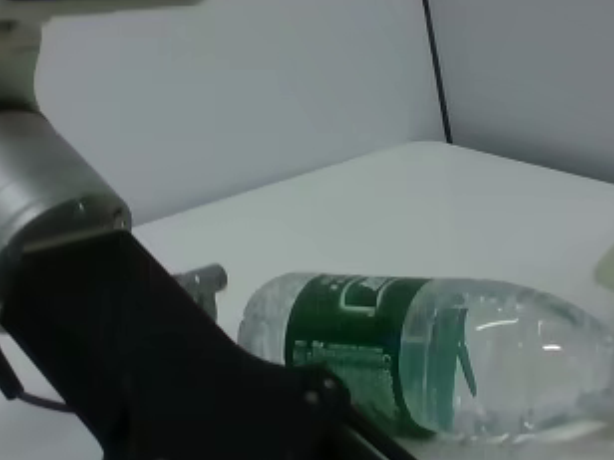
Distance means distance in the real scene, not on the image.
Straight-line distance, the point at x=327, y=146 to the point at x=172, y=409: 0.603 meters.
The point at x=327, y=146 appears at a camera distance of 0.906 meters.
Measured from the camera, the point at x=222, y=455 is 0.310 meters away.
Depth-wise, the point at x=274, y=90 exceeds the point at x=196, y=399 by 0.561 meters.
